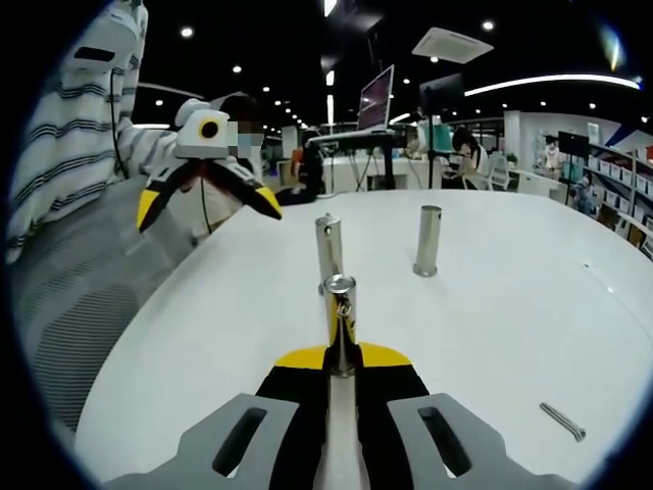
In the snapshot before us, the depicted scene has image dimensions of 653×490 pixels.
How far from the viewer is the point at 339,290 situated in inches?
3.50

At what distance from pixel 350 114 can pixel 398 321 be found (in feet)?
19.334

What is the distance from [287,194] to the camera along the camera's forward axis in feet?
1.640

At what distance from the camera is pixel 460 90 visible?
117.7cm

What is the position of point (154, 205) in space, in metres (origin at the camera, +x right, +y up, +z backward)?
(-0.175, 0.043, -0.152)

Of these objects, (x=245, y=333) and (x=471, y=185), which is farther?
(x=471, y=185)

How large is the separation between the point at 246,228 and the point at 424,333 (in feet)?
1.119

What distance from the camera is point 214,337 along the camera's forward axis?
5.48 inches

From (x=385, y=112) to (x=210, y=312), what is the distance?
674mm

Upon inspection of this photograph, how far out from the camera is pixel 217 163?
239mm

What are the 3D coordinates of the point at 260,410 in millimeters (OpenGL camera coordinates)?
(-23, -49, -50)

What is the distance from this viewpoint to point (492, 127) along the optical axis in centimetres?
398.0

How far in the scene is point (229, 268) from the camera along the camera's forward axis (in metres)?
0.238

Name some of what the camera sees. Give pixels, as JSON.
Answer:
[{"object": "loose cotter pin", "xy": [563, 420]}]

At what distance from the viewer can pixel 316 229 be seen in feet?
0.528

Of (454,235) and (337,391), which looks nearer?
(337,391)

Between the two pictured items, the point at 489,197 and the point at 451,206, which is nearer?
the point at 451,206

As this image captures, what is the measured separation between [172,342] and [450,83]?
6.835 ft
